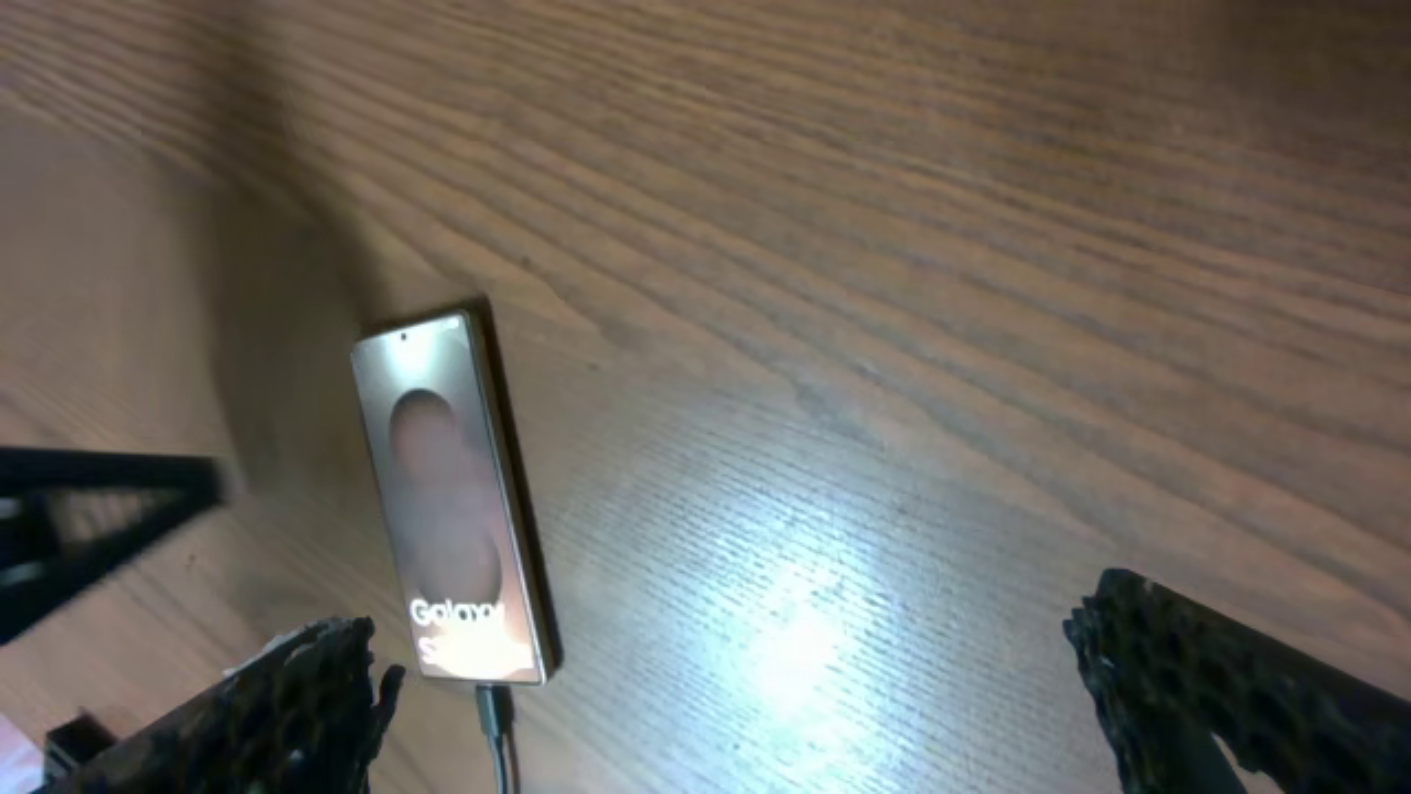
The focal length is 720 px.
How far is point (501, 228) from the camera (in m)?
0.290
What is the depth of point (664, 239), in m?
0.262
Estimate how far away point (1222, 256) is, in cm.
19.5
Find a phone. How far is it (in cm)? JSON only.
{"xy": [437, 431], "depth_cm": 30.6}
